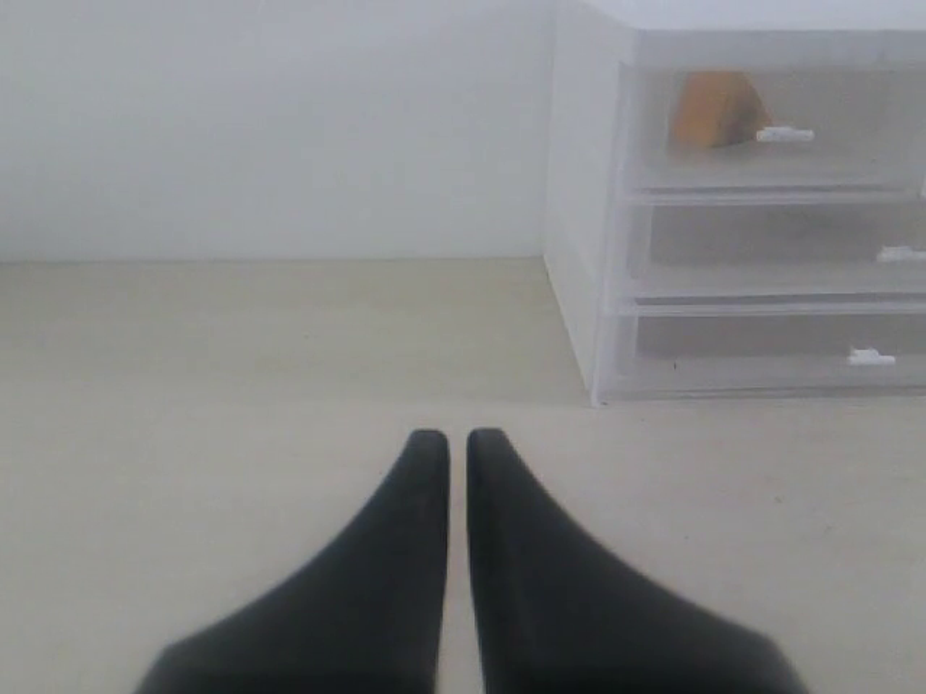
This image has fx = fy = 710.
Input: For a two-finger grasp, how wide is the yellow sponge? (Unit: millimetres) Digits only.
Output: 51
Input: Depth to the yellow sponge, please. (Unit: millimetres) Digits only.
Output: 405
